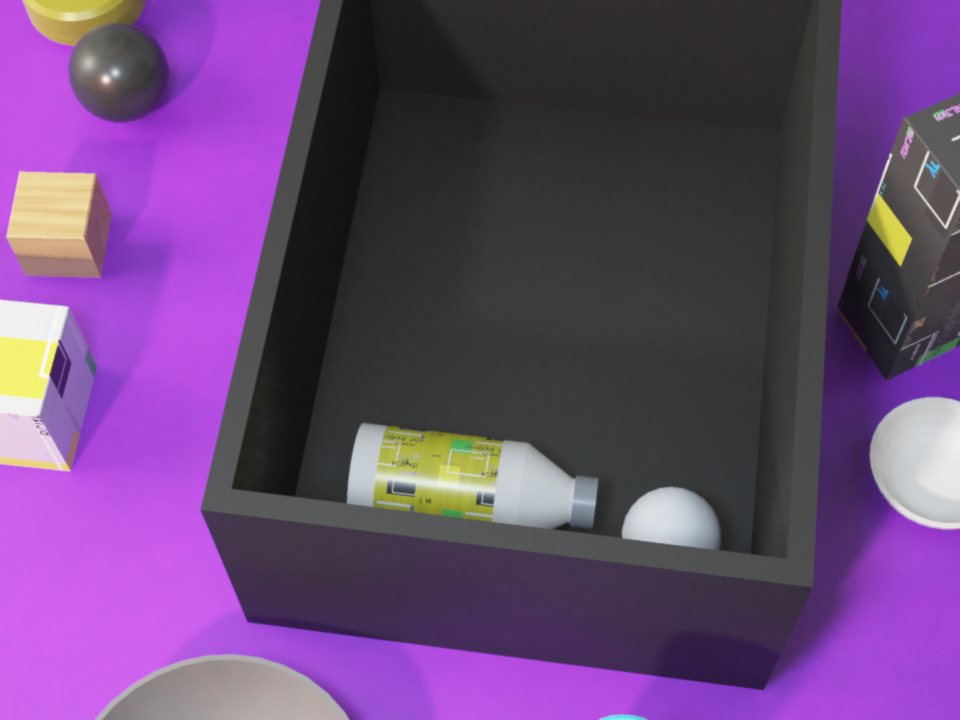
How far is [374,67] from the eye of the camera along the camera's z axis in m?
1.110

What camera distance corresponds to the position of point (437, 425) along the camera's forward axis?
1.023 m

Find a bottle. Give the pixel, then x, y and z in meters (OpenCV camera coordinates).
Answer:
[466,478], at (-0.008, 0.067, 0.941)

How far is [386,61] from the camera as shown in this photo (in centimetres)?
111.5

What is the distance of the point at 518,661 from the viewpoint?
95.5 cm

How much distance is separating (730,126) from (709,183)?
0.049 m

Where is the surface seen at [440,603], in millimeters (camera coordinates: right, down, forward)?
(-21, 131, 891)

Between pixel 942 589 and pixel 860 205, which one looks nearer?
pixel 942 589

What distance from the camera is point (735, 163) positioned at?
111.0cm

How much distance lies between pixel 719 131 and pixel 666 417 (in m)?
0.219

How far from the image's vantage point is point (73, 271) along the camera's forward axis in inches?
42.19

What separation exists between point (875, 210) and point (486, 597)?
317mm

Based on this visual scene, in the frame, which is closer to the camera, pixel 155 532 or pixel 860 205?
pixel 155 532

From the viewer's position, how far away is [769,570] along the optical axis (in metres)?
0.799

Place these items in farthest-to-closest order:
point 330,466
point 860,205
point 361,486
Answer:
point 860,205
point 330,466
point 361,486

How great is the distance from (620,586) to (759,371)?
25.5 cm

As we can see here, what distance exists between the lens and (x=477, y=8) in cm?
105.3

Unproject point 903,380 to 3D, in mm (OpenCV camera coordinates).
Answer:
(264, 13, 1036)
